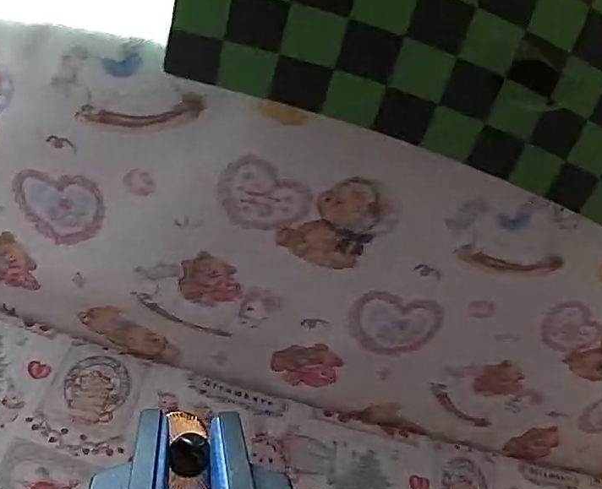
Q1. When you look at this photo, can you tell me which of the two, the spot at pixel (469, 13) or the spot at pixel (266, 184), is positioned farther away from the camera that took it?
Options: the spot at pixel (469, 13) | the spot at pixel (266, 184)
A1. the spot at pixel (266, 184)

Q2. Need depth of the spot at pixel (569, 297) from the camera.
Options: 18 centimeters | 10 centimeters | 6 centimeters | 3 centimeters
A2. 18 centimeters

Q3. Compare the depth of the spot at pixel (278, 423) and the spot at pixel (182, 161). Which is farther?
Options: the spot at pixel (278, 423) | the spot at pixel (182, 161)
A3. the spot at pixel (278, 423)

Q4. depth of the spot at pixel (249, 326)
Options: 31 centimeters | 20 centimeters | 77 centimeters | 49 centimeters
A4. 20 centimeters

